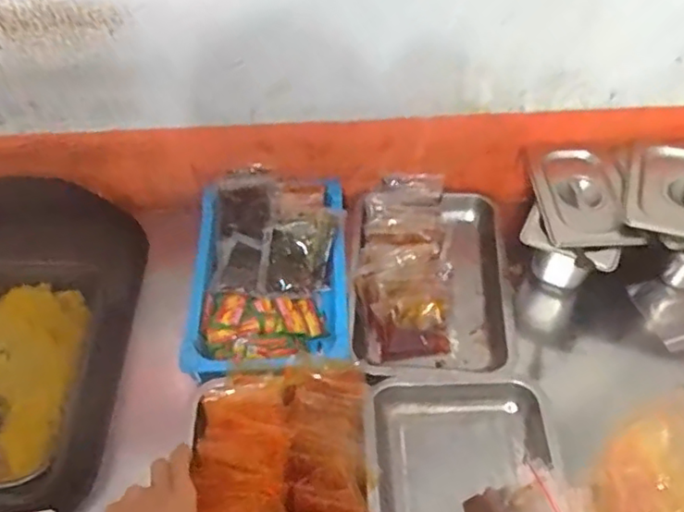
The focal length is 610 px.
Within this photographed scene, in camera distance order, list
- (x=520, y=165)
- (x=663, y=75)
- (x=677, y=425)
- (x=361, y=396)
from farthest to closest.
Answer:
(x=520, y=165) > (x=663, y=75) > (x=361, y=396) > (x=677, y=425)

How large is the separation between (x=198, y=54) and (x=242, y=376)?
0.391 meters

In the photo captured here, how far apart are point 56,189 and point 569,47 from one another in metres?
0.677

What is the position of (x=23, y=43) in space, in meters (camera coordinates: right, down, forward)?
(-0.391, -0.261, 0.735)

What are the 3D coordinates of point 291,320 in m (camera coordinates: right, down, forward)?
(-0.065, 0.081, 0.773)

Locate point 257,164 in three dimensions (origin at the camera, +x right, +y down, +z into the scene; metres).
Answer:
(-0.120, -0.131, 0.869)

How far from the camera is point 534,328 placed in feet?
2.843

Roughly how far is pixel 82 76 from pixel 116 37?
81 mm

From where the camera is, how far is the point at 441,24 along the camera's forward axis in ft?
2.372

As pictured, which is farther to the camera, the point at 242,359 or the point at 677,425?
the point at 242,359

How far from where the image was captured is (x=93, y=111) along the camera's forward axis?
80.8cm

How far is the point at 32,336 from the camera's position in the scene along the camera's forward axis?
0.779 metres

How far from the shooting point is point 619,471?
61.1 cm

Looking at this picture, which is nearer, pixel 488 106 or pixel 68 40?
pixel 68 40

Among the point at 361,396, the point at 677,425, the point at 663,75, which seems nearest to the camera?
the point at 677,425

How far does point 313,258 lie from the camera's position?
2.709ft

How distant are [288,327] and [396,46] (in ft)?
1.209

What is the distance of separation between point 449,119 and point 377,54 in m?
0.139

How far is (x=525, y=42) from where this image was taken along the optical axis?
2.417 ft

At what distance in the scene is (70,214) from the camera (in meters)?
0.827

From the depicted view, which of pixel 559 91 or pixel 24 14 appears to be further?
pixel 559 91

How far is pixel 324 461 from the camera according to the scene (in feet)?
2.056

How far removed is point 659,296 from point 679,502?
349mm
